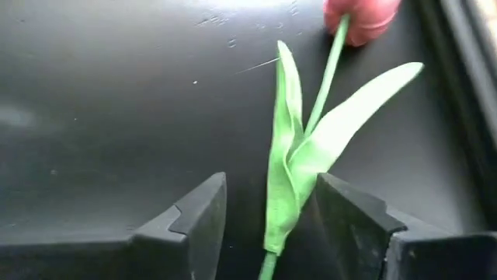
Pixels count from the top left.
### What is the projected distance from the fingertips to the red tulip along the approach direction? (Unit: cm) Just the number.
3

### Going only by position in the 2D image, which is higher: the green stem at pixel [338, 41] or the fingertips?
the green stem at pixel [338, 41]

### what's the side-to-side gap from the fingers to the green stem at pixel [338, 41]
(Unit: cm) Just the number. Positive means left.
-3

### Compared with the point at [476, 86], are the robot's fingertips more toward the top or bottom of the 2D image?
bottom

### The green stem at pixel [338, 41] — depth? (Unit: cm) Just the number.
12

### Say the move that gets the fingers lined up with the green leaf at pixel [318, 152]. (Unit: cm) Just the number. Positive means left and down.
-2, -1

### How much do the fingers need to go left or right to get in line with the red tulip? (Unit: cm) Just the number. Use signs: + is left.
-4

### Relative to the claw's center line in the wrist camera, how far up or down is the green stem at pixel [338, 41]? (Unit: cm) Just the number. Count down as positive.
-6

